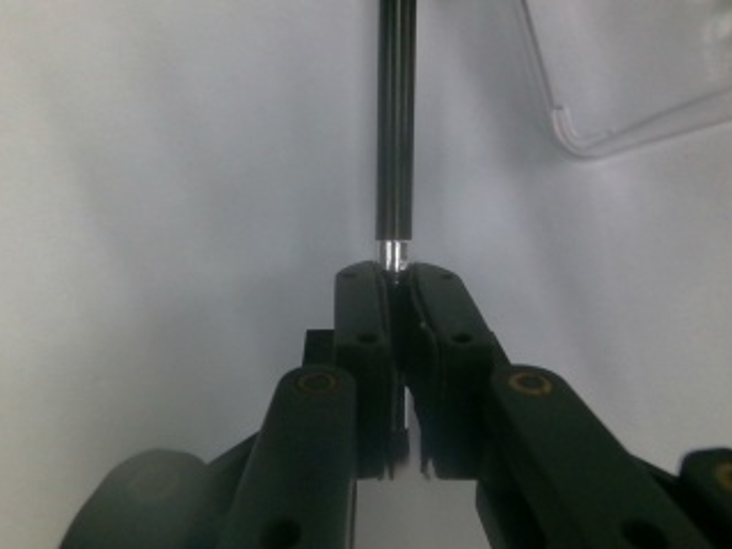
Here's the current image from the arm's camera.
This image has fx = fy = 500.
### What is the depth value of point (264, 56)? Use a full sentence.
Along the camera's viewing axis, point (264, 56) is 10.7cm out.

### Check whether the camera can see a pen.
yes

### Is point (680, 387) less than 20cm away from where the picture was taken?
yes

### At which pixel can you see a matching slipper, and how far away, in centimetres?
I don't see a matching slipper.

